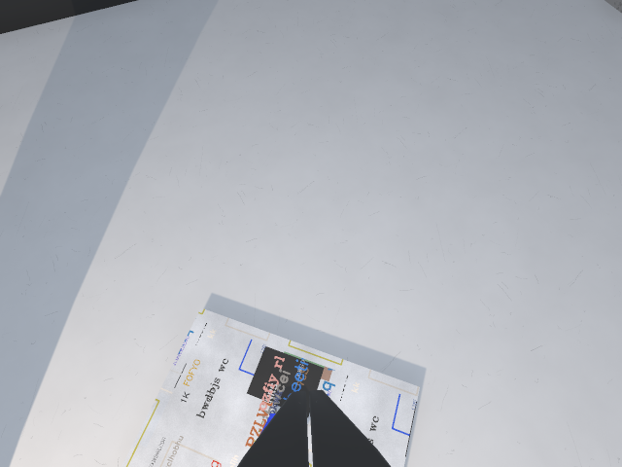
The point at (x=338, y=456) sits 3.1 in from the camera.
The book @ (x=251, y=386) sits 13.3 in from the camera.
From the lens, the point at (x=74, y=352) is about 14.5 in away.
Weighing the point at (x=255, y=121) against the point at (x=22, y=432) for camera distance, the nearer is the point at (x=22, y=432).
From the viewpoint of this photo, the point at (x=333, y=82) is 21.4 in away.
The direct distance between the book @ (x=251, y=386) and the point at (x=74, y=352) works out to 7.5 in.
